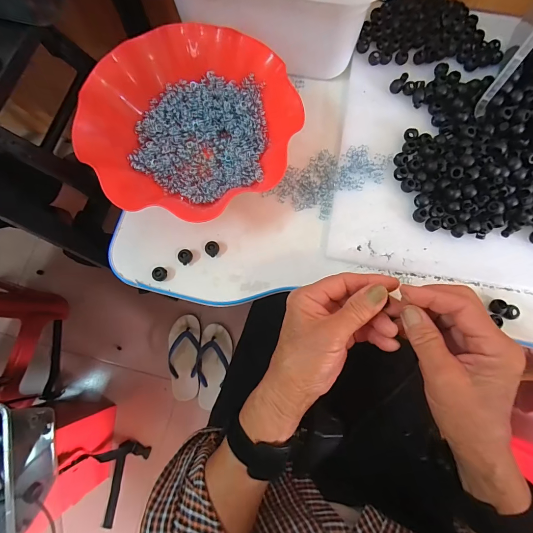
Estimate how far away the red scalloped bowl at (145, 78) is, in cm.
34.8
